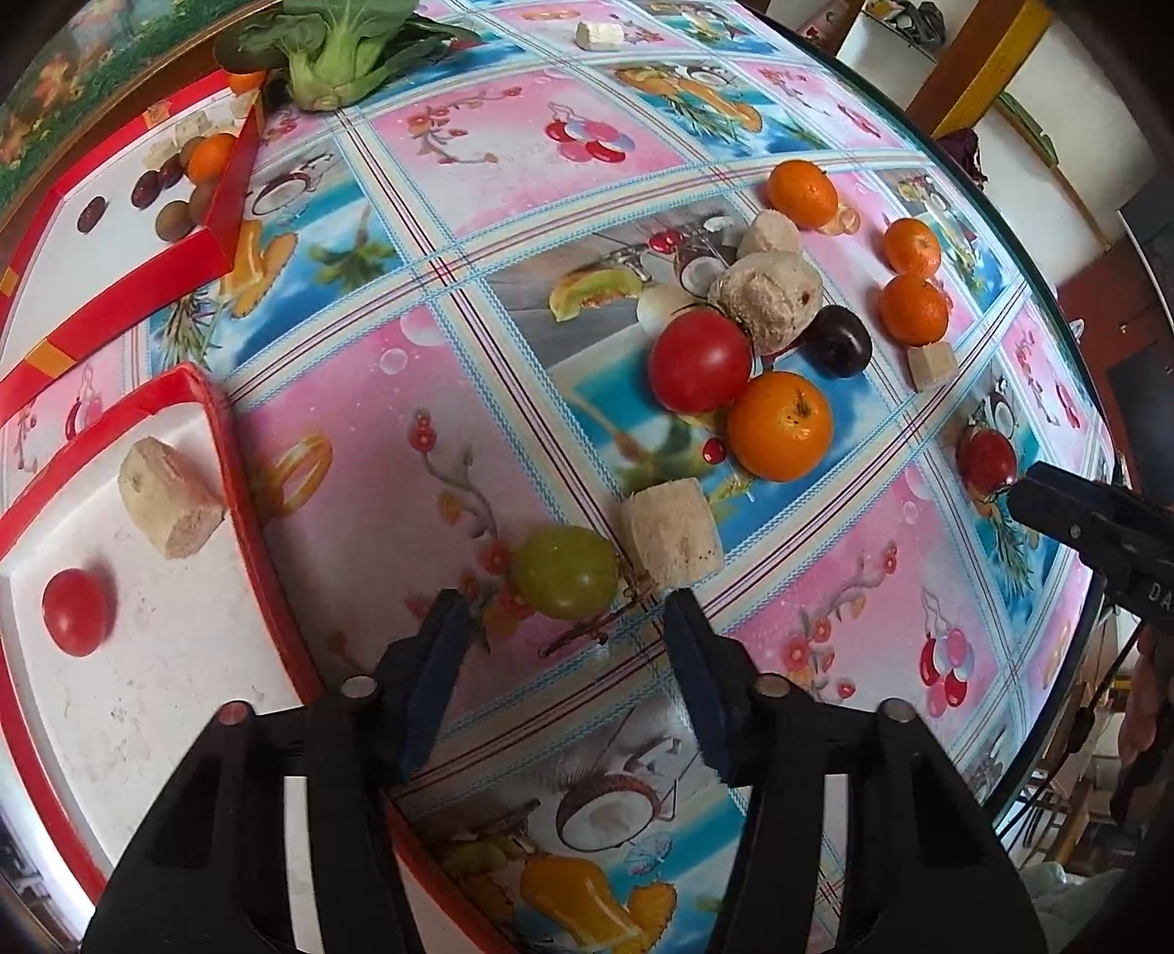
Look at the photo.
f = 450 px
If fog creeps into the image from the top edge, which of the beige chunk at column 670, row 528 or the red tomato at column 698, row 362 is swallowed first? The red tomato.
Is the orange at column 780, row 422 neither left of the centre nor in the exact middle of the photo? Yes.
